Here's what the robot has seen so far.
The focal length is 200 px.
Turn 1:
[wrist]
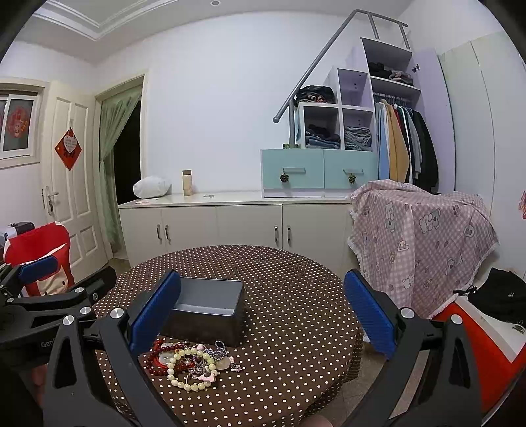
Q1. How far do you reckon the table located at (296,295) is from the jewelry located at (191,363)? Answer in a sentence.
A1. As the crow flies, the table located at (296,295) to the jewelry located at (191,363) is 0.240 m.

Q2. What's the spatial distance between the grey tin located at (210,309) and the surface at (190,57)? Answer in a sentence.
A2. The estimated distance from the surface at (190,57) to the grey tin located at (210,309) is 1.957 m.

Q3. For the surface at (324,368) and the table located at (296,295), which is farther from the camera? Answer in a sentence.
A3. In this photo, of the surface at (324,368) and the table located at (296,295), the more distant one is the table located at (296,295).

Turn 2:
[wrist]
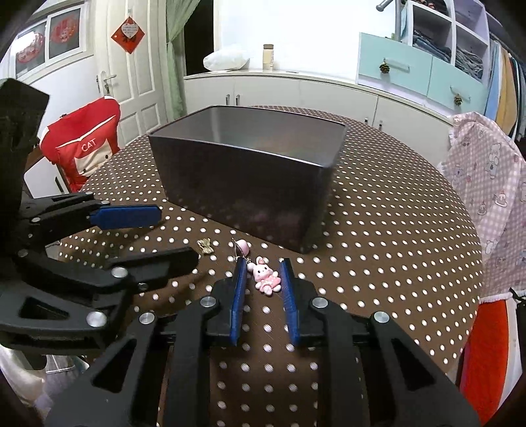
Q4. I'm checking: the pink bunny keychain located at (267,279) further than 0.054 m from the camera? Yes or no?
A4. Yes

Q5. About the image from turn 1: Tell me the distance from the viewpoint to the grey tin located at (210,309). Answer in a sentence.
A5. The camera sees the grey tin located at (210,309) at a depth of 0.249 m.

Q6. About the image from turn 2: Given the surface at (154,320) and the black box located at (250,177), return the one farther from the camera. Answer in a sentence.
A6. Given the surface at (154,320) and the black box located at (250,177), the farther one from the lens is the black box located at (250,177).

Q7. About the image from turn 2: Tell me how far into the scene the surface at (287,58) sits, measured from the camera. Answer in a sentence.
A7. The z-distance from the camera to the surface at (287,58) is 1.081 m.

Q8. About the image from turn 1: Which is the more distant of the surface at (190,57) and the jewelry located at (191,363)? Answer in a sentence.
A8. In terms of distance to the camera, between the surface at (190,57) and the jewelry located at (191,363) the larger belongs to the surface at (190,57).

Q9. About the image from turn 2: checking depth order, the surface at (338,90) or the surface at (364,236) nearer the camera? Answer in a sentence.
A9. In the depth comparison of the surface at (338,90) and the surface at (364,236), the closer one is the surface at (364,236).

